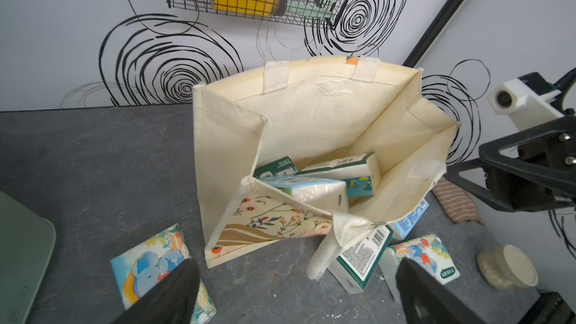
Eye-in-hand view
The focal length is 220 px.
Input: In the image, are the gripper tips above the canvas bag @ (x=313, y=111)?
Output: No.
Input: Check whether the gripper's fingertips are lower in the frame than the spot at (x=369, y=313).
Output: No.
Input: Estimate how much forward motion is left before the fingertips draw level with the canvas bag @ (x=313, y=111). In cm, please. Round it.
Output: 29 cm or so.
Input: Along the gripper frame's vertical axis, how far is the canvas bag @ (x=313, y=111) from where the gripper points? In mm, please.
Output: You'd move 31 mm down.
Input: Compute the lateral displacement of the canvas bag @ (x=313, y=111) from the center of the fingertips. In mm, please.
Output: Around 24 mm to the right.
